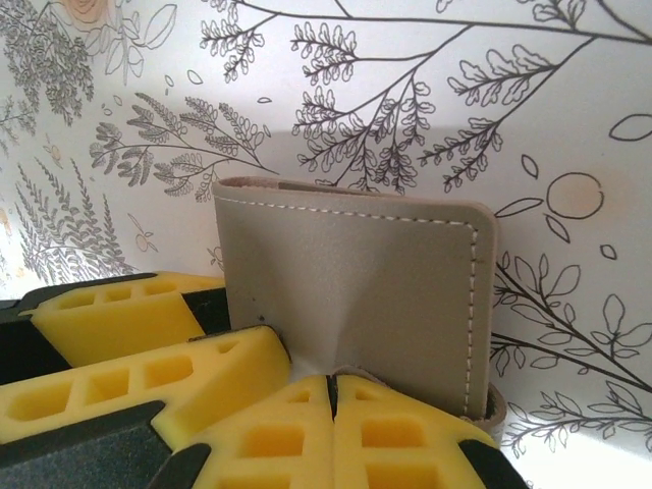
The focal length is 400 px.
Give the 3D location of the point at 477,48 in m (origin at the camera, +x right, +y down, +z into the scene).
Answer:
(0.028, -0.037, 0.074)

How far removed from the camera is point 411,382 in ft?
0.280

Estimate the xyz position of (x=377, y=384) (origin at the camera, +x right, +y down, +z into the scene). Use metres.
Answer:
(0.010, 0.030, 0.084)

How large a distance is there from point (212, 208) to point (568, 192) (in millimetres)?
105

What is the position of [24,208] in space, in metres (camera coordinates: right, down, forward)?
(-0.189, -0.022, 0.244)

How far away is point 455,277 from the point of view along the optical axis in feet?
0.240

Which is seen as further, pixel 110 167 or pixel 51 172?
pixel 51 172

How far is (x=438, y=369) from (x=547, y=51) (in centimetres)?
6.2

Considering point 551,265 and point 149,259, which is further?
point 149,259

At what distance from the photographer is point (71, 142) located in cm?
18.1

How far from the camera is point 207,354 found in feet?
0.301

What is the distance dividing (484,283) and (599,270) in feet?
0.075

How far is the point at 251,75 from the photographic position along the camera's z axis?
108 mm

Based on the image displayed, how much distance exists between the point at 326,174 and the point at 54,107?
154 mm

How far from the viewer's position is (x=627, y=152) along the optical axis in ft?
0.216

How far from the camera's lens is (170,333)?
0.126 metres

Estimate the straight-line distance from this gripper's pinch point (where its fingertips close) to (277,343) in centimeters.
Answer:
2.0

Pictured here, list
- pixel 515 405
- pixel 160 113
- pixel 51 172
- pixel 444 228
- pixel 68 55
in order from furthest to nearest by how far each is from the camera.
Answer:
pixel 51 172, pixel 68 55, pixel 160 113, pixel 515 405, pixel 444 228

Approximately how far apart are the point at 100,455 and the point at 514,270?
8.5cm

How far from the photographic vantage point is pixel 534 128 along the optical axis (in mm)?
73

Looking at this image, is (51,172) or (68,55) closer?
(68,55)

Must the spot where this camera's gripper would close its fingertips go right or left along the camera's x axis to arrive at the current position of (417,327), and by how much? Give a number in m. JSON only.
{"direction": "right", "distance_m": 0.017}

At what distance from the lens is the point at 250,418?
7.0 centimetres

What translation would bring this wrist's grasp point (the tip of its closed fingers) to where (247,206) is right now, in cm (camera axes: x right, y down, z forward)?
(-2.1, -4.5, 0.6)

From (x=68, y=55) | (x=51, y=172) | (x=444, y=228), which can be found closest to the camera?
(x=444, y=228)

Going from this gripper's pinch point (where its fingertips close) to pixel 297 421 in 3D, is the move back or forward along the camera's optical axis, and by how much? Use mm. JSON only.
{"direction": "back", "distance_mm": 23}

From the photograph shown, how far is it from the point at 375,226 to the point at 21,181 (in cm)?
24.9
